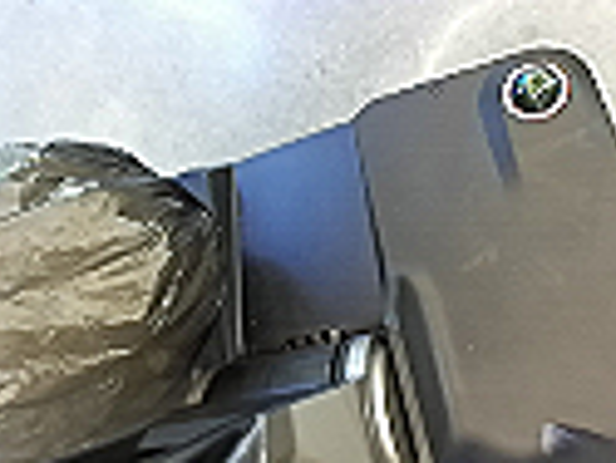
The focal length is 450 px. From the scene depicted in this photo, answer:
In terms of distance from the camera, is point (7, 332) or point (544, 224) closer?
point (7, 332)

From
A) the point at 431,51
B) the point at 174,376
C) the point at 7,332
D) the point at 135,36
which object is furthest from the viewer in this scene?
the point at 135,36

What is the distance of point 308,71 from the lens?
2.694ft

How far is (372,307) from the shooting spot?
1.441 feet

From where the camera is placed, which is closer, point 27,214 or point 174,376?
point 27,214

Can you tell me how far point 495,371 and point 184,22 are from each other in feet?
2.95

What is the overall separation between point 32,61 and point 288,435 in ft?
3.72

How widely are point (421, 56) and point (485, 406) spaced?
58.2 centimetres

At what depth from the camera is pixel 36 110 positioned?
1.07 m

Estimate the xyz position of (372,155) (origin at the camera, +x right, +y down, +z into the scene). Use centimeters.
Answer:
(6.7, -7.9, 45.8)

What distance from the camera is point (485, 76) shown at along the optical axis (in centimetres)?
42.0

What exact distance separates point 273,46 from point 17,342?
71.2 centimetres

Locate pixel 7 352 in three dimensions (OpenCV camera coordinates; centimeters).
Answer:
(-18.8, 7.6, 29.5)

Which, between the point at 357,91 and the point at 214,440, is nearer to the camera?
the point at 214,440

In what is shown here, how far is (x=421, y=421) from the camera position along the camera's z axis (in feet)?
1.24

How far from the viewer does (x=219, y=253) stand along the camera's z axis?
427 millimetres

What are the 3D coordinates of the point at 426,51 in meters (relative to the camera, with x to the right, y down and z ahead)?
(0.199, -0.302, 0.733)

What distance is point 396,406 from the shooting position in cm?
34.1

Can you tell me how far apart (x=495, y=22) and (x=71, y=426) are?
0.76m

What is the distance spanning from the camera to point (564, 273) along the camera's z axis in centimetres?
37.0

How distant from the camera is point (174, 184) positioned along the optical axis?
414 millimetres

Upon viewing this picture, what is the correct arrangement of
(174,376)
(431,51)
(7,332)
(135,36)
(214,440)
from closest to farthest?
(214,440) < (7,332) < (174,376) < (431,51) < (135,36)

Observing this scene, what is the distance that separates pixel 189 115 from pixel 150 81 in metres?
0.13
